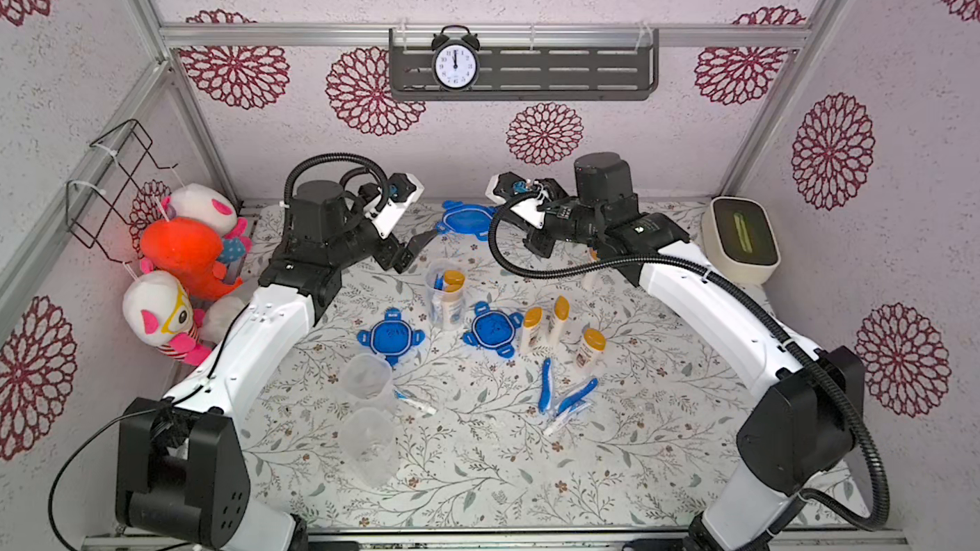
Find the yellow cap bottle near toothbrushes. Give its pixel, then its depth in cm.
(563, 305), 92.3 cm
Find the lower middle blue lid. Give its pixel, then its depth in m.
(495, 330), 1.020 m
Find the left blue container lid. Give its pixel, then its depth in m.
(393, 337), 1.012 m
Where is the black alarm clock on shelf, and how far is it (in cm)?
(456, 49), 90.8 cm
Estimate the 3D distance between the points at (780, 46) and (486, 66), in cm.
56.5
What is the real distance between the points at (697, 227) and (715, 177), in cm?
14.7
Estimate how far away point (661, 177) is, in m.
1.258
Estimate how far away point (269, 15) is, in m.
0.935
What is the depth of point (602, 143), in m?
1.173
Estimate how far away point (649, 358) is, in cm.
98.1
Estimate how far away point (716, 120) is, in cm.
112.2
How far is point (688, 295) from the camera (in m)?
0.545
